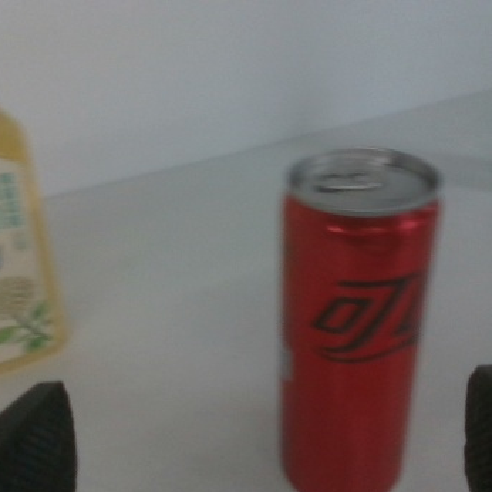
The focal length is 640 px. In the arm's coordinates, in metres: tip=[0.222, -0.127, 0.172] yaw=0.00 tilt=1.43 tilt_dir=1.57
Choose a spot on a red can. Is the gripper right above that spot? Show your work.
Red can: at (361, 204)
Where the gripper would land: below the image
Offset right in the image ≈ 0.032 m
Offset up in the image ≈ 0.104 m
Image right, in the arm's axes = (cos(yaw), sin(yaw)) = (cos(0.00), sin(0.00)) = (1.000, 0.000)
Image up, in the arm's axes = (-sin(yaw), cos(yaw)) = (0.000, 1.000)
Move = offset right · image right + offset up · image up = 0.032 · (1.000, 0.000) + 0.104 · (0.000, 1.000) = (0.032, 0.104) m
Goal = tip + move = (0.222, -0.127) + (0.032, 0.104) = (0.254, -0.023) m
Distance to move = √(0.032² + 0.104²) = 0.109 m
Lined up (within 0.02 m)? 0.109 ≥ 0.02, so no
